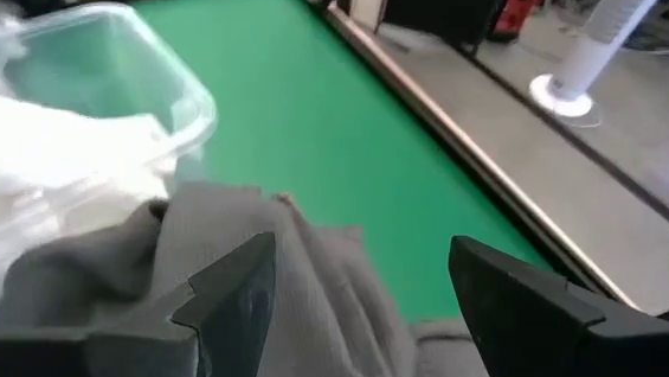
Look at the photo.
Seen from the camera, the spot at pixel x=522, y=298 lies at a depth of 3.0 inches.
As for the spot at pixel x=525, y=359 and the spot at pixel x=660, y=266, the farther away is the spot at pixel x=660, y=266.
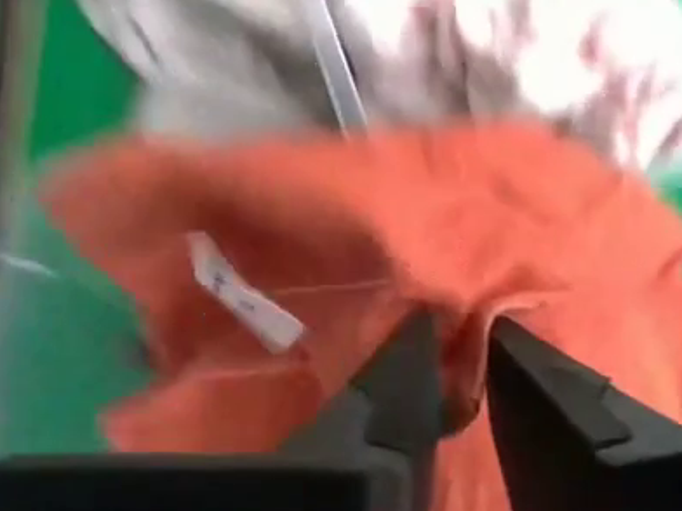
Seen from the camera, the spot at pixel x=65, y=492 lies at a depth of 1.5 inches.
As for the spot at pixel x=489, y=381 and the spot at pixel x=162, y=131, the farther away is the spot at pixel x=162, y=131.
